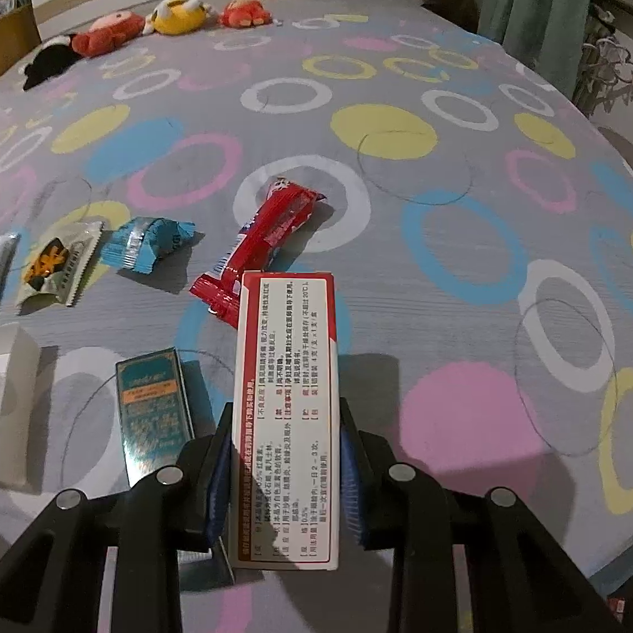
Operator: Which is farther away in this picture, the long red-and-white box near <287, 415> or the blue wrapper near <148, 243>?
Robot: the blue wrapper
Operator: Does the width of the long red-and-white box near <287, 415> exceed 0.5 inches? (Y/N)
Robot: Y
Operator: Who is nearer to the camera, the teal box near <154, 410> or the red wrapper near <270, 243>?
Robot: the teal box
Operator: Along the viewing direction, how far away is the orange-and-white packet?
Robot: 8.0 inches
